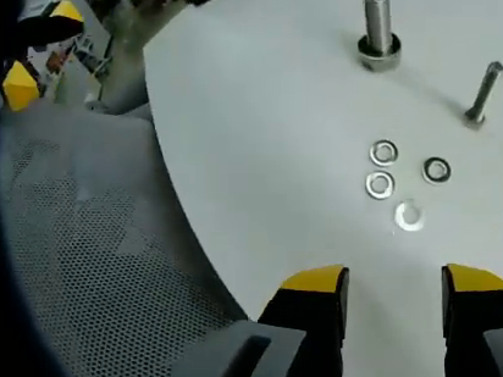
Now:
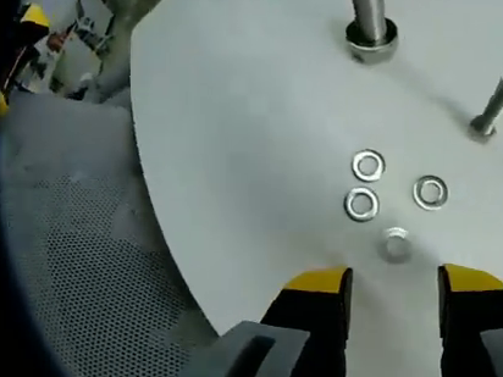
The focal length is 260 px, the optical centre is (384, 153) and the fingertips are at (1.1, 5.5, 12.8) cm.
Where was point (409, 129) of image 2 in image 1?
[415, 123]
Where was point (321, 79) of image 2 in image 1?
[338, 87]
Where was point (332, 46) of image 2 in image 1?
[344, 58]
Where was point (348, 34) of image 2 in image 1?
[360, 47]
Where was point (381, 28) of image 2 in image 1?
[387, 41]
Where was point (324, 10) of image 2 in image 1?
[334, 25]
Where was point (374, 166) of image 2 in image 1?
[388, 153]
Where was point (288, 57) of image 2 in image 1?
[307, 69]
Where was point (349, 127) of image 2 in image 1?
[363, 127]
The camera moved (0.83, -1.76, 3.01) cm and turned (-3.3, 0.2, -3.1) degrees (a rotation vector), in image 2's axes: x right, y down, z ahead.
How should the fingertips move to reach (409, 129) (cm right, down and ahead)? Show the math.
Same point in image 1: (415, 123)
Lens distortion: small
Without the rotation = (415, 123) rotated by (3.3, -0.2, 3.1) degrees = (416, 109)
Parallax in y = 109 - 129 = -20 px
Pixels from centre = 109 - 153 = -44 px
Depth = (focal length · move down - pixels from centre · move ahead) / parallax = (260 · (-1.76) - (-44) · 3.01) / (-20) = (-457.6 - (-132.44)) / (-20) = -325.16 / (-20) = 16.3 cm
Right of the camera = (x - centre x) · depth / focal length = (409 - 384) · 16.3 / 260 = 1.6 cm
Down from the camera = (y - centre y) · depth / focal length = (129 - 153) · 16.3 / 260 = -1.5 cm
From the fingertips = (right, down, depth) - fingertips = (1.6, -1.5, 16.3) - (1.1, 5.5, 12.8) = (0.5, -7.0, 3.5) cm
Is that point where the fingertips would close? no
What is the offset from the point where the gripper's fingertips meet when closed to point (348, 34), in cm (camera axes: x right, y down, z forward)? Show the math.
Same point in image 1: (360, 47)
Lens distortion: significant, but it mostly cancels in the depth
Without the rotation = (360, 47) rotated by (3.3, -0.2, 3.1) degrees = (365, 28)
Parallax in x = 365 - 348 = 17 px
Pixels from centre = 365 - 384 = -19 px
Depth = (focal length · move right - pixels from centre · move ahead) / parallax = (260 · 0.83 - (-19) · 3.01) / 17 = (215.8 - (-57.19)) / 17 = 272.99 / 17 = 16.1 cm
Right of the camera ≈ -2.4 cm
Down from the camera ≈ -8.1 cm
From the fingertips = (right, down, depth) - fingertips = (-2.4, -8.1, 16.1) - (1.1, 5.5, 12.8) = (-3.5, -13.6, 3.3) cm
Is that point where the fingertips would close? no
